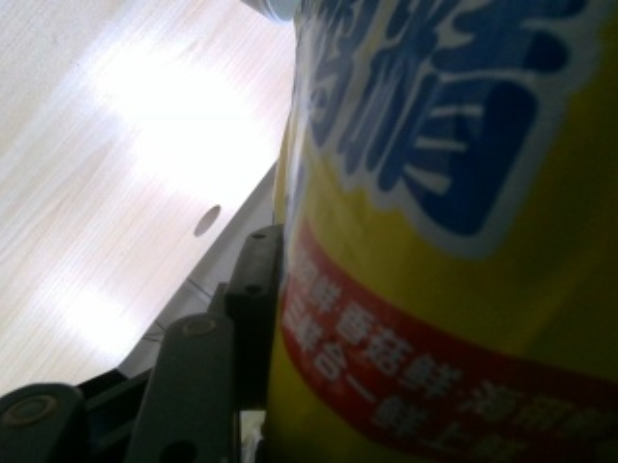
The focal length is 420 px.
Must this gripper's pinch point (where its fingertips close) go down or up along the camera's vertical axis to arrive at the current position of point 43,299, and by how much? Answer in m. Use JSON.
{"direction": "down", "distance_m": 0.040}

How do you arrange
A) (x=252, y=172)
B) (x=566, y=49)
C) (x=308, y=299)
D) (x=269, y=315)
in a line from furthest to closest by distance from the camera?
(x=252, y=172), (x=269, y=315), (x=308, y=299), (x=566, y=49)

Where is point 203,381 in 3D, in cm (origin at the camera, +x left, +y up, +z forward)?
(1.7, -2.4, 6.8)

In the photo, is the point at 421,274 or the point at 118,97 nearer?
the point at 421,274

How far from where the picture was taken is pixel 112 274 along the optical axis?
333 mm

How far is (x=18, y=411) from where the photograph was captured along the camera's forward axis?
2.46 inches

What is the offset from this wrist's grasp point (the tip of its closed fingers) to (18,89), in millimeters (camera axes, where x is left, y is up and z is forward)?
(142, 72, 78)

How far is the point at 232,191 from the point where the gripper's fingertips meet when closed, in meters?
0.329

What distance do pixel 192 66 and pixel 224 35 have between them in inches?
1.25

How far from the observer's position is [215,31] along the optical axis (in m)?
0.266

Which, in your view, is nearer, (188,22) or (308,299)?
(308,299)

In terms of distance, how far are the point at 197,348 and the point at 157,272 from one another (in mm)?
345

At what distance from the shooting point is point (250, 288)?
0.094 m

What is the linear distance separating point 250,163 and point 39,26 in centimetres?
24.6

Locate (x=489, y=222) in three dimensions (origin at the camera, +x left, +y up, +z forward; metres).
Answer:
(-0.021, 0.001, 0.049)

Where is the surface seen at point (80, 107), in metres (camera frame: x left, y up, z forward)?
(0.122, 0.066, 0.221)

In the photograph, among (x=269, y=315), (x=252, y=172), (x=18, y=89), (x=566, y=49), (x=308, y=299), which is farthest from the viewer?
(x=252, y=172)

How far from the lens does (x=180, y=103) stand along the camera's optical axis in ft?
0.916

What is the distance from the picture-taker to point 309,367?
0.210 ft

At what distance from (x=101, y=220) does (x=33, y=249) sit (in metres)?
0.045

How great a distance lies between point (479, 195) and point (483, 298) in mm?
12

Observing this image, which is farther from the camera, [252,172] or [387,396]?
[252,172]

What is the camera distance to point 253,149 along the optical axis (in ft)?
1.335

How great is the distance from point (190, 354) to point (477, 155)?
57 mm

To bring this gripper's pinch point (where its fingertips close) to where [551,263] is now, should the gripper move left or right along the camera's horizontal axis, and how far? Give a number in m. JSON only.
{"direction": "right", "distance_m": 0.020}

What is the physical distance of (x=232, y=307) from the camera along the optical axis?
0.089 meters

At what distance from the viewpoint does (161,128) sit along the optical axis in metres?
0.280
